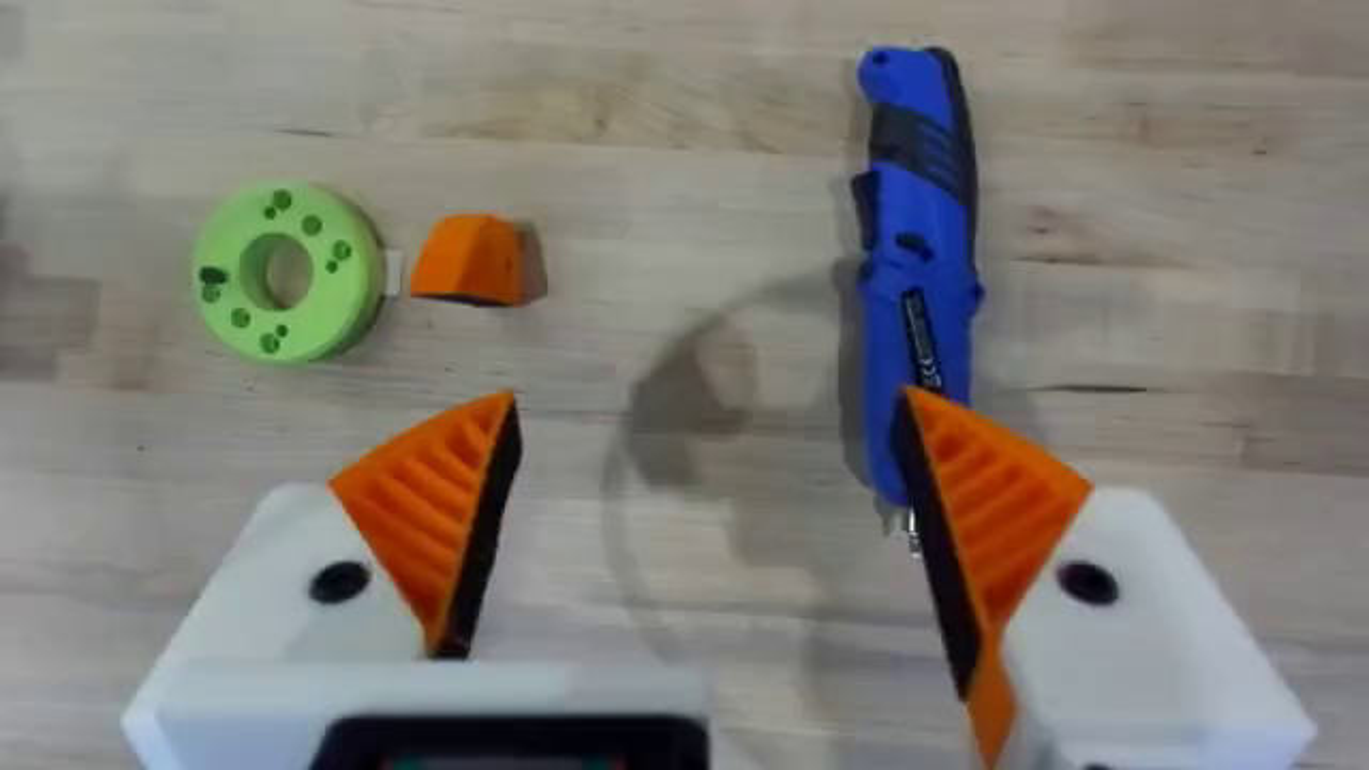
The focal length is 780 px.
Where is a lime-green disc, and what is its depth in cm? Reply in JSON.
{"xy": [287, 210], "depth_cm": 37.5}
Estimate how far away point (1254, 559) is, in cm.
37.1
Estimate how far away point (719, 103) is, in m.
0.380
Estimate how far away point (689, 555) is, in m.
0.388
